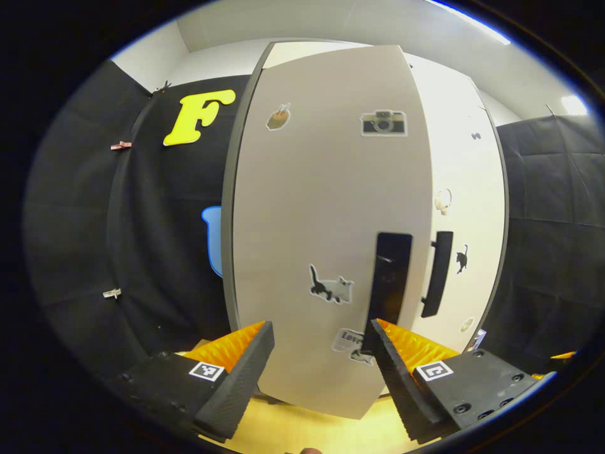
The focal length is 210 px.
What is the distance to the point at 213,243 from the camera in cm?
62.4

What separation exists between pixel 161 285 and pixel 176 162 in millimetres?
552

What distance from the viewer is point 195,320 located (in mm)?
652

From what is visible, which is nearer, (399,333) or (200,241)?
(399,333)

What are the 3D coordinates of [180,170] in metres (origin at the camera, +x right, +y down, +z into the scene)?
(-0.470, -0.242, 0.639)

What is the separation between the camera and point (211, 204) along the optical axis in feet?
2.105

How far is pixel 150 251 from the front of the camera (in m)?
0.635

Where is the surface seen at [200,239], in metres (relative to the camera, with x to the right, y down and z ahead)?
(-0.359, 0.048, 0.644)

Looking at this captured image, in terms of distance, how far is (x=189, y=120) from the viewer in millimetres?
641

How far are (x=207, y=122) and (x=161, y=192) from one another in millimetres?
362

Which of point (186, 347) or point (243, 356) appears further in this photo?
point (186, 347)

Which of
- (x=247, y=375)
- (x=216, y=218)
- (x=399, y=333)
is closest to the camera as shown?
(x=247, y=375)

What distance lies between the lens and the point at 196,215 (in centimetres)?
64.2

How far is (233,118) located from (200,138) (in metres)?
0.154

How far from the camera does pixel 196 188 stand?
641mm

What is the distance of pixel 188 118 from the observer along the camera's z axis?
64.0 centimetres

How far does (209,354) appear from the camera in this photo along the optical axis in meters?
0.086

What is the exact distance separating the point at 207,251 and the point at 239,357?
24.80 inches

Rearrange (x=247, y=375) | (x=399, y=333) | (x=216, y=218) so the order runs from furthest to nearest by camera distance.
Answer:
(x=216, y=218)
(x=399, y=333)
(x=247, y=375)

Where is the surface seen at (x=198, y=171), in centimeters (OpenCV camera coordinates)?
(-38.2, -22.9, 64.1)

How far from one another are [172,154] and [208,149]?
173mm

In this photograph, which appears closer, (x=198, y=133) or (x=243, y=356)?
(x=243, y=356)

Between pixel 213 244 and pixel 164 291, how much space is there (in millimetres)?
353
